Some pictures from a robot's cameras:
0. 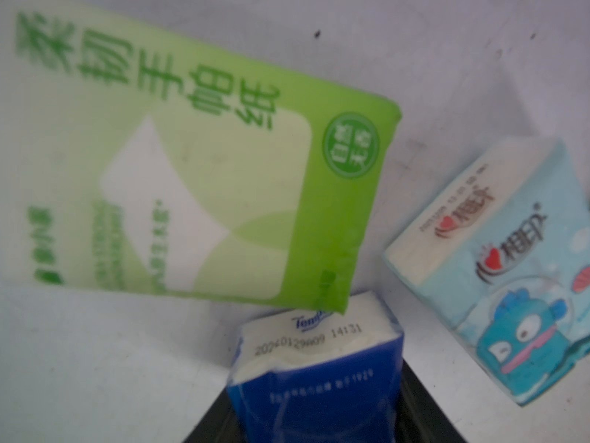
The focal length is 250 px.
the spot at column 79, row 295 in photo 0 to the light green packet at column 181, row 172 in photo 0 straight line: 6.1 cm
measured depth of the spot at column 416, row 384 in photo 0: 7.2 cm
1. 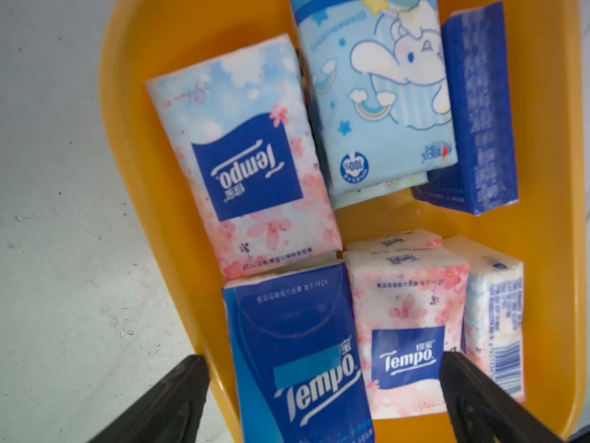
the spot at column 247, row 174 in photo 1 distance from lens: 8.9 cm
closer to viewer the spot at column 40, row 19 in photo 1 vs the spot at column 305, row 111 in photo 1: the spot at column 305, row 111 in photo 1
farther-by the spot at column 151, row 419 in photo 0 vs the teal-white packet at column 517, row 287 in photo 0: 3.3 cm
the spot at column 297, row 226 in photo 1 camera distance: 9.2 cm
